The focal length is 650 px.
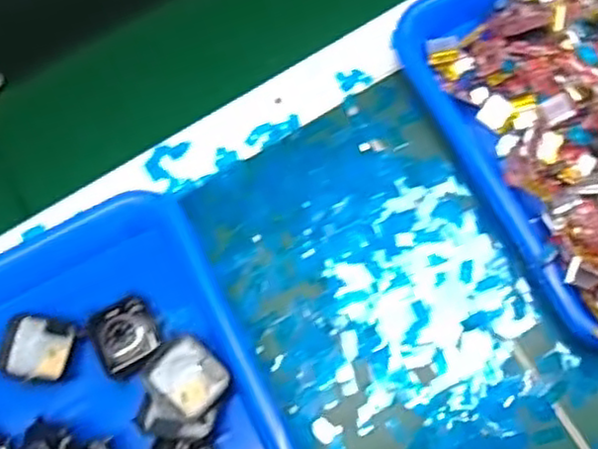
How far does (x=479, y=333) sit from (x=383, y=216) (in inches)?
3.71

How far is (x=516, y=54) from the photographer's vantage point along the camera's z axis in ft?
1.295

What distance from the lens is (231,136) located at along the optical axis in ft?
1.442

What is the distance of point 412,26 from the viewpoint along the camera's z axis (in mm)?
404

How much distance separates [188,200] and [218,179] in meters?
0.023

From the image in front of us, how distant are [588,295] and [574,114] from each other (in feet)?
0.349

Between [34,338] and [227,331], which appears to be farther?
[34,338]

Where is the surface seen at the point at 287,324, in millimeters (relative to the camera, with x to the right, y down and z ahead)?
(-4, 60, 401)

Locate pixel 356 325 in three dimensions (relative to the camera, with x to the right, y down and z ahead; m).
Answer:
(0.037, 0.061, 0.395)

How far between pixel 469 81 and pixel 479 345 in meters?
0.165

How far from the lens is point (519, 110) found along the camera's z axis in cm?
39.2

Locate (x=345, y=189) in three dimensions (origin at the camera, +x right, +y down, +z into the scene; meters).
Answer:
(0.032, -0.023, 0.418)

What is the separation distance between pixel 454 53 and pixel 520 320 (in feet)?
0.570

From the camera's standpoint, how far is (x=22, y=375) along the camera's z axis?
1.365 ft

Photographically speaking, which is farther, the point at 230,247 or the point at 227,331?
the point at 230,247

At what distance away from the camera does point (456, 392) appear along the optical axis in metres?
0.373

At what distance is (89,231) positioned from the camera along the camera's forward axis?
0.420 meters

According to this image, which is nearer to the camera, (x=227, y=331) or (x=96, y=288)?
(x=227, y=331)

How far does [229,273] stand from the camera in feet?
1.366

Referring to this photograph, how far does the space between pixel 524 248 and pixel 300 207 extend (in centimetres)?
14.3

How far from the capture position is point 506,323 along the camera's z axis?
376 mm
